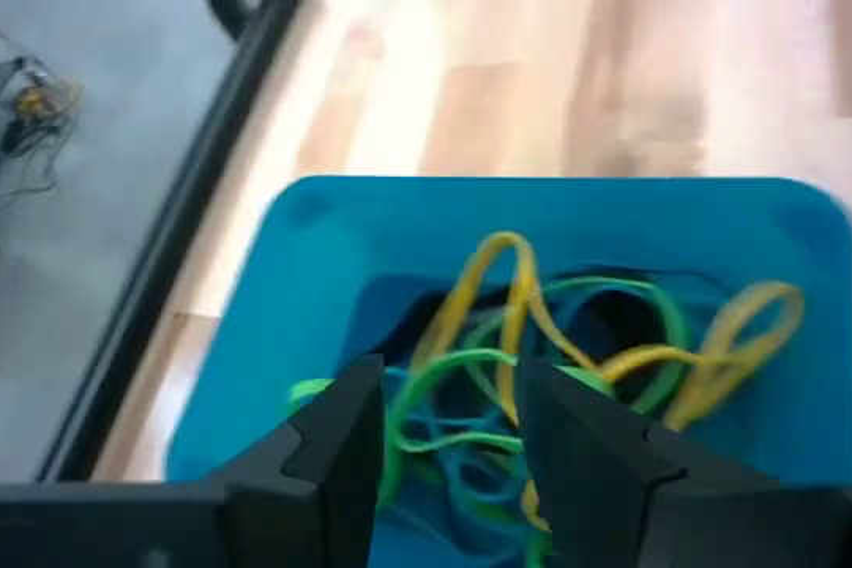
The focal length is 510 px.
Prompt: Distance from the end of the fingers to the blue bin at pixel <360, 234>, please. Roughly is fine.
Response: About 12cm.

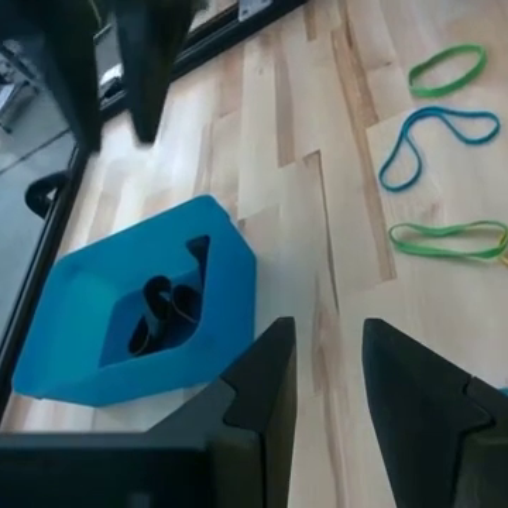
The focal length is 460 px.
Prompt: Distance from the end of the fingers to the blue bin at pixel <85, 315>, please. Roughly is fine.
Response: About 37cm.

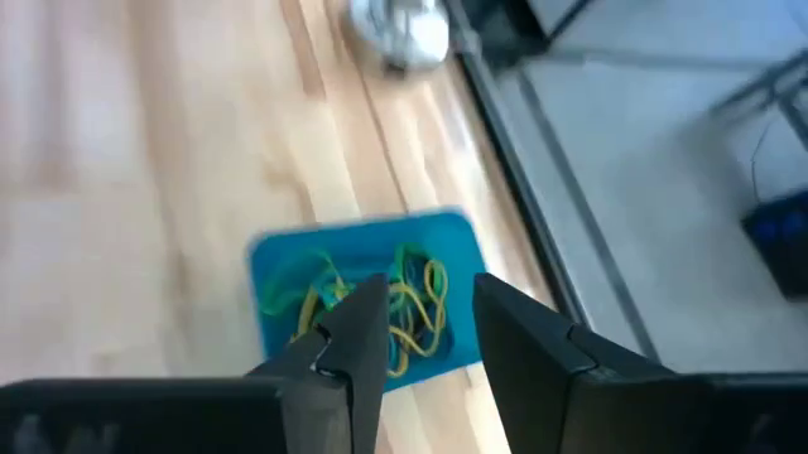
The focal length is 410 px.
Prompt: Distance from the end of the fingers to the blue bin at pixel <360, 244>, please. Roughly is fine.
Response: About 24cm.

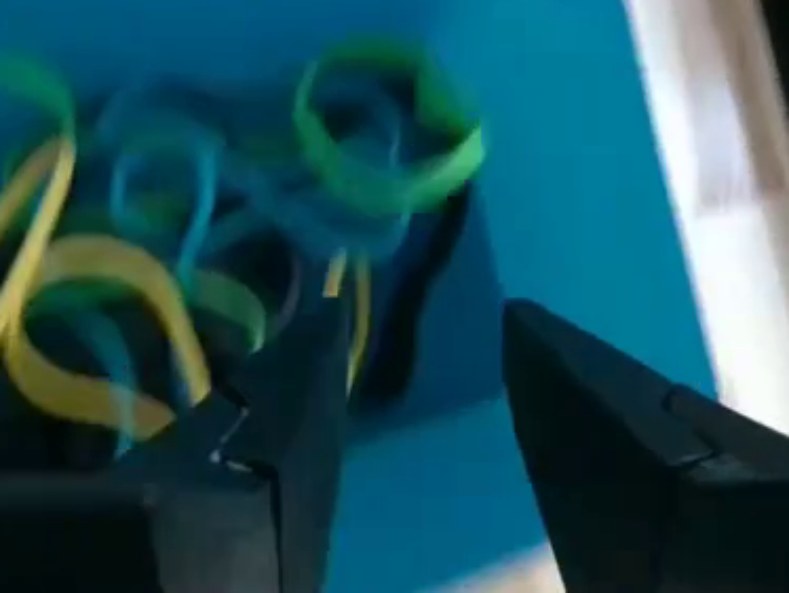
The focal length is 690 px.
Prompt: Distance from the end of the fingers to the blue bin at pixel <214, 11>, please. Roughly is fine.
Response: About 8cm.

